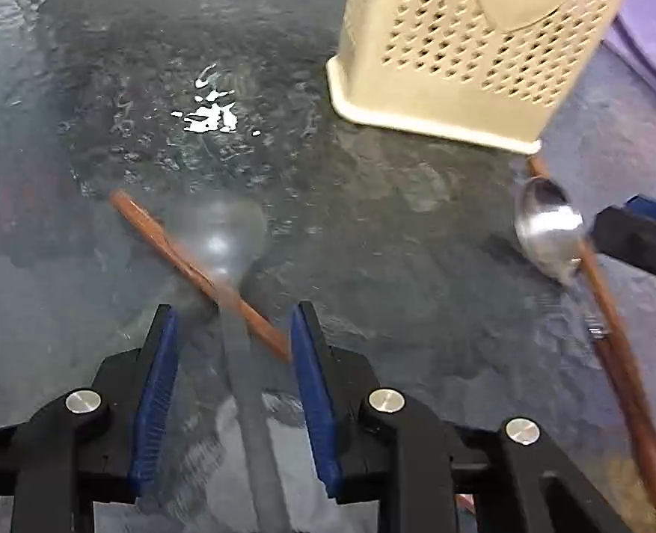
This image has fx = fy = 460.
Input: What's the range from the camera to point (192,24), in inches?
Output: The depth is 10.1 in.
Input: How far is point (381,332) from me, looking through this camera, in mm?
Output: Depth: 167 mm.
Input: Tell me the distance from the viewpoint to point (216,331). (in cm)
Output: Somewhere near 15.0 cm.
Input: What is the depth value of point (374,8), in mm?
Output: Roughly 180 mm.
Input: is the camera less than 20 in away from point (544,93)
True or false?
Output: true
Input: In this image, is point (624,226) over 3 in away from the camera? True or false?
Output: true
